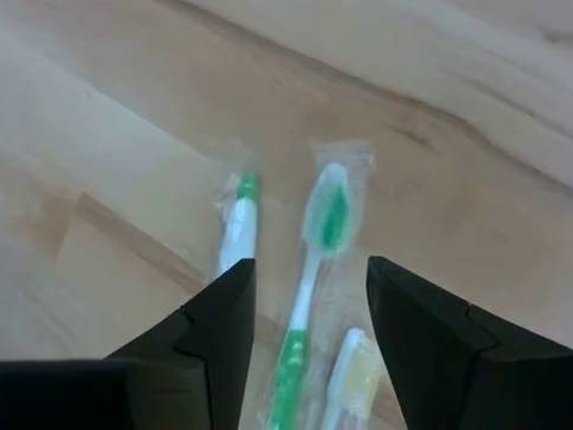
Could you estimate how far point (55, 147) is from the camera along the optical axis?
17.3 centimetres

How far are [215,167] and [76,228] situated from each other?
0.246 ft

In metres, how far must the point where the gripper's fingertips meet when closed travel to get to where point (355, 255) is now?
0.04

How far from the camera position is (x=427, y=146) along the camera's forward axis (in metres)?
0.14

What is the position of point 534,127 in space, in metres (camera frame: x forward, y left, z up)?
(0.128, -0.082, 0.029)

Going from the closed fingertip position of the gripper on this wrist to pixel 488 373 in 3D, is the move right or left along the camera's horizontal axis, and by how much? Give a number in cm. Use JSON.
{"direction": "right", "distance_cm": 2.2}

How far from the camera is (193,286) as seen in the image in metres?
0.17

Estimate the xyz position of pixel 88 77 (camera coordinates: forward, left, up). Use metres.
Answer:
(0.164, 0.085, 0.059)

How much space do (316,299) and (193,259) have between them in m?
0.05

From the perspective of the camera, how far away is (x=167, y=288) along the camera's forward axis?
168mm

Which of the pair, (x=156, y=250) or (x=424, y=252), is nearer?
(x=424, y=252)

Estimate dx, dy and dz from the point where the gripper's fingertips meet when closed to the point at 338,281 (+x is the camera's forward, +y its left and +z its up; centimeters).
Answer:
(4.3, -1.1, -0.8)

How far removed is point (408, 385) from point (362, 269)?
0.06 meters

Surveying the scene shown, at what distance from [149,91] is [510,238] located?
0.15m

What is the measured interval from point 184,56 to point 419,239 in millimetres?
115

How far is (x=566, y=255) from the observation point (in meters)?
0.13

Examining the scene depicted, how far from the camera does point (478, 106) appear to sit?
131 mm

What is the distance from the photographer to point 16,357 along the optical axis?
0.20 metres

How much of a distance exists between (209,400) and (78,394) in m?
0.03

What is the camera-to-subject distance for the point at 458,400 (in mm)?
68

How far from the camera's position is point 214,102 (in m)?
0.15

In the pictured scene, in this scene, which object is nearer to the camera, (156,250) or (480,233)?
(480,233)

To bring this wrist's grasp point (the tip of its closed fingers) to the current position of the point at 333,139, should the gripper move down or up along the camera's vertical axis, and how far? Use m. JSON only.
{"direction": "up", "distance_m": 0.046}

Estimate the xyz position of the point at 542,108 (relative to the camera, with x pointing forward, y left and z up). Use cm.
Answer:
(12.6, -8.4, 3.5)

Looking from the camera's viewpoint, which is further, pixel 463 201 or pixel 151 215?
pixel 151 215
